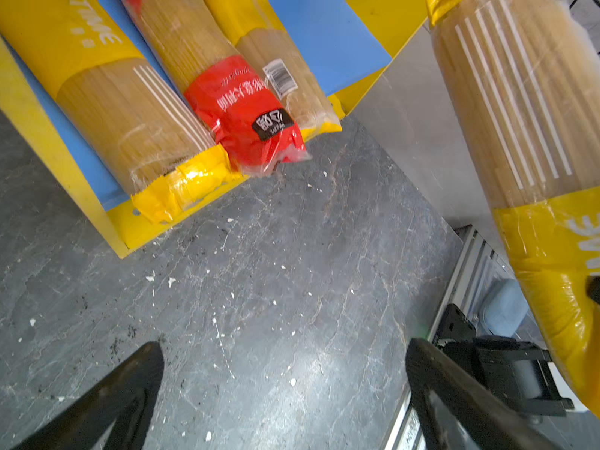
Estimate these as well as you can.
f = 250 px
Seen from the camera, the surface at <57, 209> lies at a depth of two hundred eighty-six millimetres.
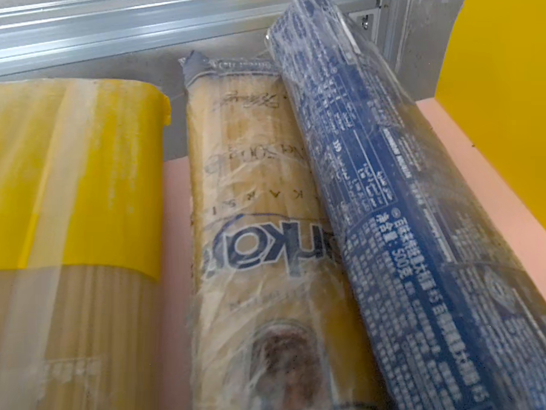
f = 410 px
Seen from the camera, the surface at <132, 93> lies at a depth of two hundred thirty-eight millimetres.
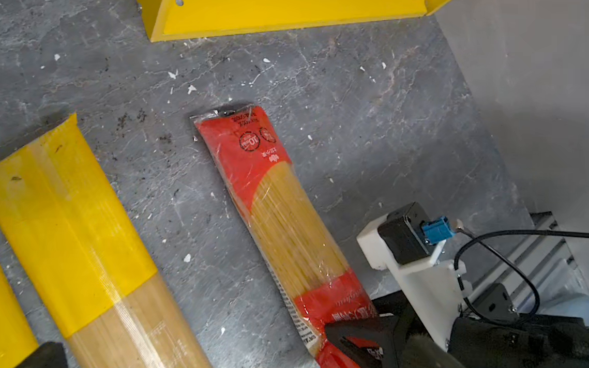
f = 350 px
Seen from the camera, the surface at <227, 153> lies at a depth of three hundred thirty-eight millimetres.
